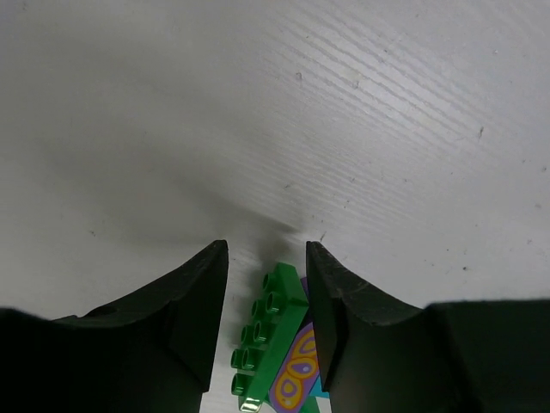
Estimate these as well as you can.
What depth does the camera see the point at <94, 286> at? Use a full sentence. The picture puts the point at <94, 286> at a depth of 6.1 inches.
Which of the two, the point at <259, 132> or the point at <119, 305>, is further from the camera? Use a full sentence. Depth comparison of the point at <259, 132> and the point at <119, 305>: the farther is the point at <259, 132>.
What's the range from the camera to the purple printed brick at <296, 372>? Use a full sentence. The purple printed brick at <296, 372> is at a depth of 5.8 inches.
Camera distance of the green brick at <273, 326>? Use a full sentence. The range from the camera to the green brick at <273, 326> is 5.6 inches.
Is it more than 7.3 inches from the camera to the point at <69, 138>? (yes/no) no
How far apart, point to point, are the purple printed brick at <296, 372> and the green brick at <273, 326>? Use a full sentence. In the real scene, the purple printed brick at <296, 372> and the green brick at <273, 326> are separated by 1.0 inches, point to point.
